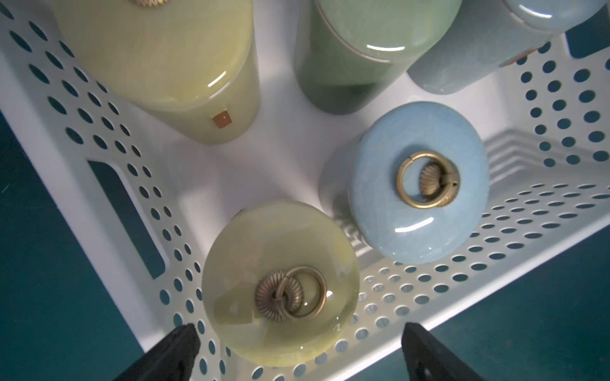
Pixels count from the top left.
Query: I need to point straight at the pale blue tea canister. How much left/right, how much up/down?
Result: right: 49 millimetres, up: 53 millimetres
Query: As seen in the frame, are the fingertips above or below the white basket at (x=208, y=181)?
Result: below
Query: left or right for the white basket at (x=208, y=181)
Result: left
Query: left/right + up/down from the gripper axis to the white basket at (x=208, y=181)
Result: left: 76 millimetres, up: 26 millimetres
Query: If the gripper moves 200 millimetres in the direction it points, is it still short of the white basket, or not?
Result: nope
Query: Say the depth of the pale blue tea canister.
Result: roughly 100 millimetres
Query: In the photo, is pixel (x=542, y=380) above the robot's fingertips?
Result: nope
